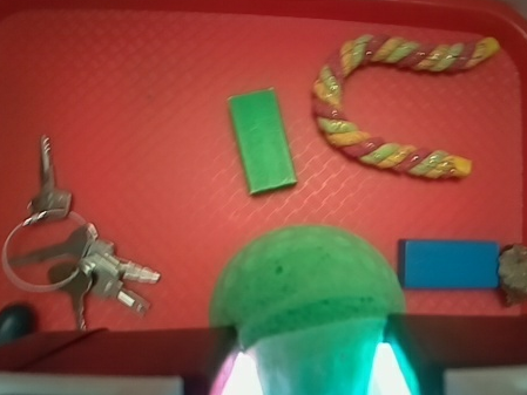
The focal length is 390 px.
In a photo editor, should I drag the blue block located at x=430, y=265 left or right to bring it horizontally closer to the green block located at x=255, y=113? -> Left.
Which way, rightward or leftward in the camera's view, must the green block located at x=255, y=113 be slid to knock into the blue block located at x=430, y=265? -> Rightward.
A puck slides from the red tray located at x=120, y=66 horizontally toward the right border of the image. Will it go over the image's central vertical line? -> Yes.
